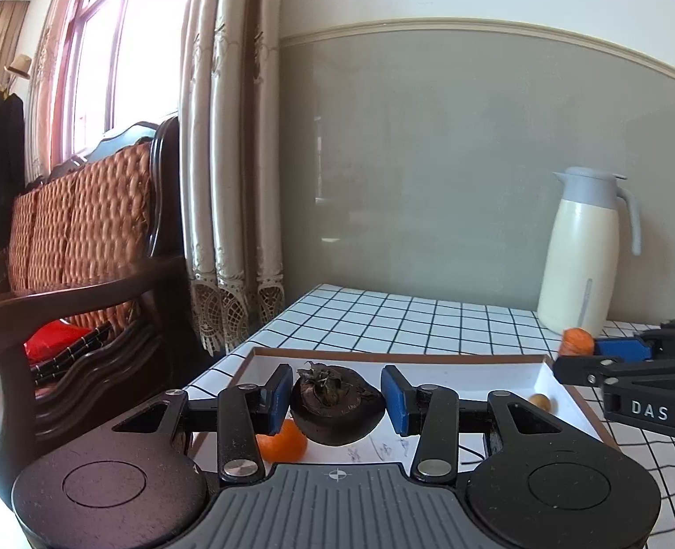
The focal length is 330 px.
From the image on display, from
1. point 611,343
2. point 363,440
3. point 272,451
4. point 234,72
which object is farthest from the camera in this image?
point 234,72

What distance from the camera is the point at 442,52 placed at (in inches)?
20.23

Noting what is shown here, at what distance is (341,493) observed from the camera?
0.170 ft

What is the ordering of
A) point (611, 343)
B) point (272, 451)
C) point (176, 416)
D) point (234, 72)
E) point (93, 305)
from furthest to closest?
point (234, 72), point (93, 305), point (272, 451), point (611, 343), point (176, 416)

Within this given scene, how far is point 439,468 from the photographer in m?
0.058

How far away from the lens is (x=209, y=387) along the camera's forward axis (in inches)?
13.20

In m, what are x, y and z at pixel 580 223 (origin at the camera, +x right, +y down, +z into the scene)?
(0.370, -0.083, 0.401)

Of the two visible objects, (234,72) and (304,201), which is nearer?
(234,72)

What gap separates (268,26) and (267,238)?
455 millimetres

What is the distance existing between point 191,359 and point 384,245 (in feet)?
1.696

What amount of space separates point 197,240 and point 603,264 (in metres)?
0.724

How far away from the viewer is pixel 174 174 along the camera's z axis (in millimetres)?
650

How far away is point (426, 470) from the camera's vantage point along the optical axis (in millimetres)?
58

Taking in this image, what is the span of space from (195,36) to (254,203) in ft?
1.350

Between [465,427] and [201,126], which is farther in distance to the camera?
[201,126]

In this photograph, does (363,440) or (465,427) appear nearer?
(465,427)

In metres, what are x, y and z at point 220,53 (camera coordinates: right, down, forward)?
(-0.225, -0.430, 0.504)

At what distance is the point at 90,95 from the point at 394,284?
5.880 feet

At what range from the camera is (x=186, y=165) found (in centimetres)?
59.2

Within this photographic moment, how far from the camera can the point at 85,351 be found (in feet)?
1.860

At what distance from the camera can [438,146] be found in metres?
0.570

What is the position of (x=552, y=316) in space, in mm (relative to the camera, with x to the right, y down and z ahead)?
(354, 65, 456)

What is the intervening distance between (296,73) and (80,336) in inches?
31.54
